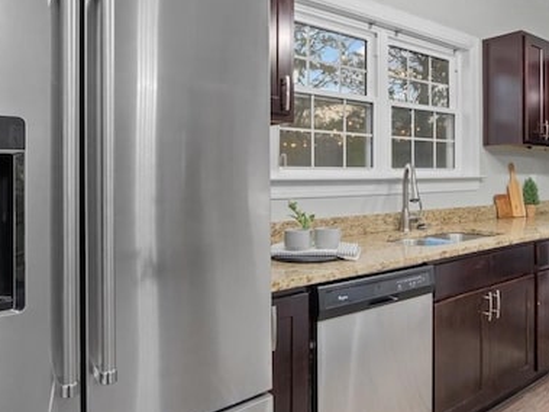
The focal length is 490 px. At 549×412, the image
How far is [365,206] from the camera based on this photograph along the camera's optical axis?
111 inches

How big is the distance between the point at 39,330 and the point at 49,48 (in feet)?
1.83

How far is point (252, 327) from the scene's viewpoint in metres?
1.36

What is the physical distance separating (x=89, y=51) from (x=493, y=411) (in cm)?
253

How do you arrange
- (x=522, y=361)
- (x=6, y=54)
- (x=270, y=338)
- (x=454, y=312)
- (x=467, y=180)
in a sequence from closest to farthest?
(x=6, y=54), (x=270, y=338), (x=454, y=312), (x=522, y=361), (x=467, y=180)

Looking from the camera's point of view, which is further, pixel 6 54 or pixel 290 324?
pixel 290 324

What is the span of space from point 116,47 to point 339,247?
1.25m

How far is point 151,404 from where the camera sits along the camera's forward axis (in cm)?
121

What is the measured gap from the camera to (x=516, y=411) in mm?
2503

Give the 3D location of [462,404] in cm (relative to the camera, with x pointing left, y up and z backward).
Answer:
(-89, -94, -226)

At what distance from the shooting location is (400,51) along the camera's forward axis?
10.2 ft

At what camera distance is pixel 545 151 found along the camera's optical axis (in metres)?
4.02

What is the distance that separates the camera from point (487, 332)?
7.76ft

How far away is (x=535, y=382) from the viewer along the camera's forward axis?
2.77m

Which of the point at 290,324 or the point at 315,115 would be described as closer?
the point at 290,324

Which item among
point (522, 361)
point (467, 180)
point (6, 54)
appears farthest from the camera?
point (467, 180)

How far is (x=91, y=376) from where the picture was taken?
1.13 metres

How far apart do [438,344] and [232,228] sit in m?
1.29

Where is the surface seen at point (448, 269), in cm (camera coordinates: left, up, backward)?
(-79, -29, -216)

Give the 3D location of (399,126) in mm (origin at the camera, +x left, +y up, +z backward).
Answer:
(-816, 516, -3115)

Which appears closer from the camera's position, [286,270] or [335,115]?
[286,270]

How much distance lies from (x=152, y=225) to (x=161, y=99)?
0.95 feet

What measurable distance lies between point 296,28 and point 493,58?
1681 mm
